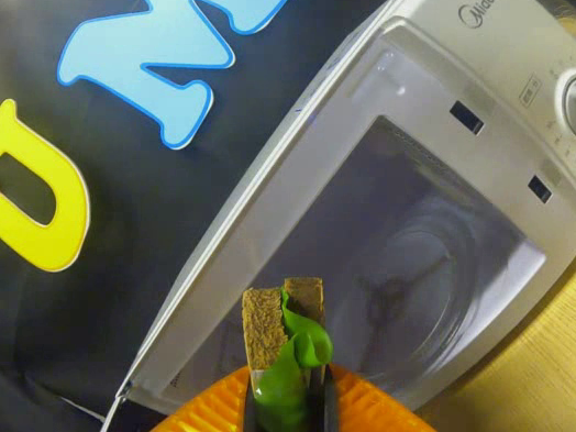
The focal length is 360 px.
- I want to know how far the point at <423, 129> is from the camera. Answer in centimeters. Answer in JSON.
- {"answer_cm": 17.7}
- I want to know how far the point at <15, 263> is from the camera. Answer in centimeters. Answer in JSON.
- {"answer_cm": 62.4}
- I want to know how far the point at <278, 416> is from the camera. Answer in centimeters. Answer in JSON.
- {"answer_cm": 10.1}
- I want to know how far the point at <126, 233> is from the camera. Answer in centimeters. Answer in JSON.
- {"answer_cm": 58.0}
- I want to know how far the point at <350, 2> is from the camera. Answer in centimeters. Answer in JSON.
- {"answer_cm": 41.6}
- I want to know how far the point at <429, 396> is from the camera. Answer in centimeters. Answer in JSON.
- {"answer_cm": 25.3}
- quick q: the point at <292, 144> under 33 cm from the cam? Answer in JSON.
- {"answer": true}
